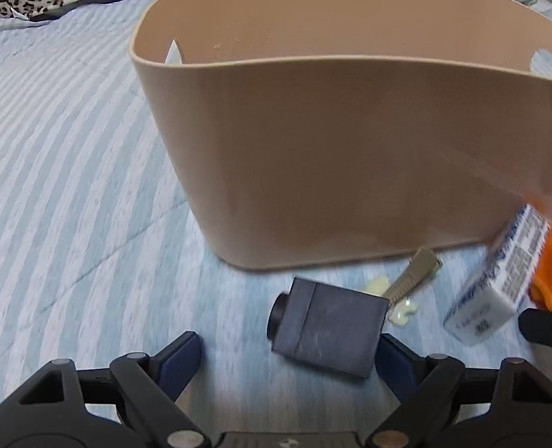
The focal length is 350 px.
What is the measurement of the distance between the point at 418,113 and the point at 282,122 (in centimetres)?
4.2

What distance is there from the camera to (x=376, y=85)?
8.9 cm

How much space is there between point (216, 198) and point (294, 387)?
0.085 m

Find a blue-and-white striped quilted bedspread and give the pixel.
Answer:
(31, 183)

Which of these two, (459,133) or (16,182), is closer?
(459,133)

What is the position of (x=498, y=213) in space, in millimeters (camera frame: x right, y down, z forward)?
(112, -7, 151)

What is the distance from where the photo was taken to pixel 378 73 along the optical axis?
0.085m

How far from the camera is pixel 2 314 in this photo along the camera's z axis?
15.5 cm

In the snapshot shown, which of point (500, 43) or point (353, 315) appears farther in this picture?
point (500, 43)

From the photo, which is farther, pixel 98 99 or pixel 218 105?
pixel 98 99

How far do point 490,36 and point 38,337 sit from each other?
41.2 centimetres

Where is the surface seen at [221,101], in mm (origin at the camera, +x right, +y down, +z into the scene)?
(-15, -34, 93)

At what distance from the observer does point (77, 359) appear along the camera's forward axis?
142mm

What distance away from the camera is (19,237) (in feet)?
0.618

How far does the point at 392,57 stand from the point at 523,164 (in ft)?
0.285

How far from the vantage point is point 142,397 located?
2.80 inches

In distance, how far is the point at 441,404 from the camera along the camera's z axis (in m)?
0.067

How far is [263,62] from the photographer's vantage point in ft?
0.269
